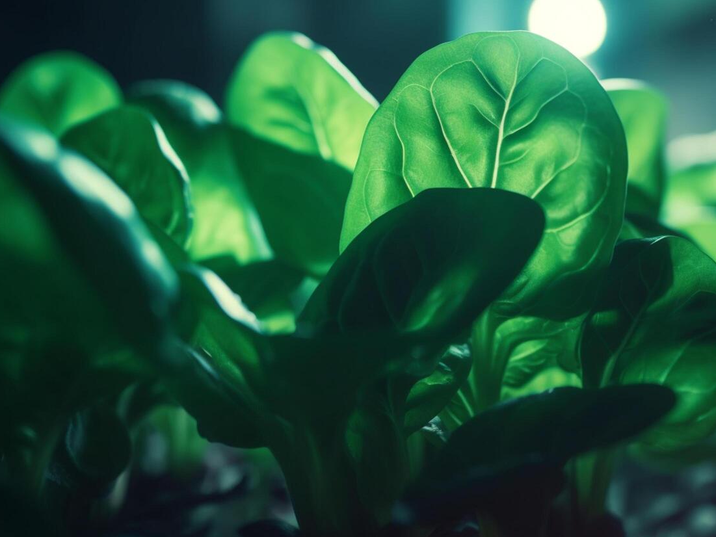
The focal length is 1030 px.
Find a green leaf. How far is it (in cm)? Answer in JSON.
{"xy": [505, 148], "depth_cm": 21.8}
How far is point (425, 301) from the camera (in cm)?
21.0
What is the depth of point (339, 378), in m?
0.209
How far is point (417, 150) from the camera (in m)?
0.218
